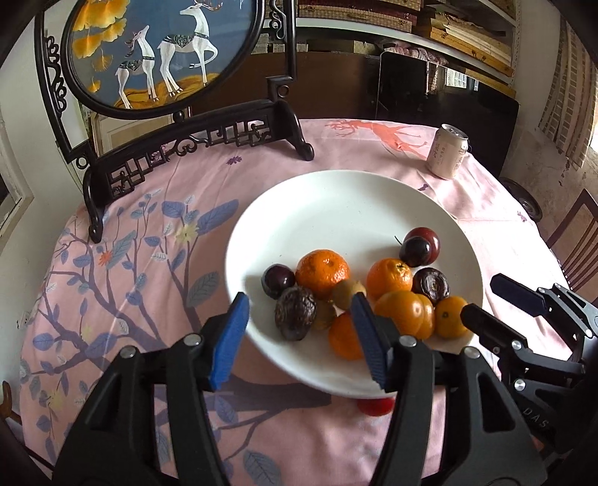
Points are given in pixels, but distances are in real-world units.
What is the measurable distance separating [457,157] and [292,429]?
0.435m

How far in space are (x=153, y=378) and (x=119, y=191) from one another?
36.8 cm

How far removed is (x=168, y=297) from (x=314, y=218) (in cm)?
18.5

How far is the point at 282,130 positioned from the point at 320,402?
0.405m

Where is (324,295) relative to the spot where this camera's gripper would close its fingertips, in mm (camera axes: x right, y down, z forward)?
(20, 11, 44)

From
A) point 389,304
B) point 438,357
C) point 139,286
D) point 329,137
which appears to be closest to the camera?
point 438,357

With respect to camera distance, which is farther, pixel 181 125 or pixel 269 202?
pixel 181 125

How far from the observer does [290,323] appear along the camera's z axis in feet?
0.497

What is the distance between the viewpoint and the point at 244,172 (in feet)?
1.117

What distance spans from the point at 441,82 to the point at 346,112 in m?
1.870

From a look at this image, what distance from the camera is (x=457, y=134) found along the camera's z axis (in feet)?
0.984

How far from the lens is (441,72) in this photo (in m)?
1.623

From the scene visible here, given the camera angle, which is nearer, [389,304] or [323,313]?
[389,304]

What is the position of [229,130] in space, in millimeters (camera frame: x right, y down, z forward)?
(-119, -184, 353)

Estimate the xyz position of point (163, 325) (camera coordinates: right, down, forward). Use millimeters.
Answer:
(-131, 85, 182)

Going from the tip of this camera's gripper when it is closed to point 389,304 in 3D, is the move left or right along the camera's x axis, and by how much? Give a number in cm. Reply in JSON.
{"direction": "right", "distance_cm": 5.9}

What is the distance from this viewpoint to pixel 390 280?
174 millimetres

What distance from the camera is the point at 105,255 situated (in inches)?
9.29

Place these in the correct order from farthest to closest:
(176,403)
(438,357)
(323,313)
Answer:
(323,313) → (438,357) → (176,403)

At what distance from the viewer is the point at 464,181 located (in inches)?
13.81

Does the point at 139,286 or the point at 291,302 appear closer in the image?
the point at 291,302

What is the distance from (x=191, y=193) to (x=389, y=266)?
28.0 centimetres

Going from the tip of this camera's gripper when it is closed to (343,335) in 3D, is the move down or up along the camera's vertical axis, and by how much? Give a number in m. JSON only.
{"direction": "down", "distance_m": 0.034}

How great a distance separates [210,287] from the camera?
0.692 feet

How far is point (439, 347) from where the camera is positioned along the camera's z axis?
15.3 cm

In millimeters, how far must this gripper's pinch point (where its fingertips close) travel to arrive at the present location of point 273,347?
50

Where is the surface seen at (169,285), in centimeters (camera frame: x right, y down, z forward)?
(-13.7, 5.1, 21.1)
